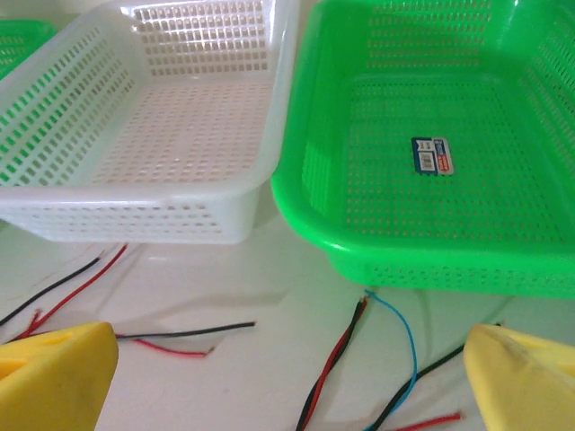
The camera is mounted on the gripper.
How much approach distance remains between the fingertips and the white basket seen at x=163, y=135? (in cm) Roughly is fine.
34 centimetres more.
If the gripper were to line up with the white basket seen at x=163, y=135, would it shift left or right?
Left, judging by the image.
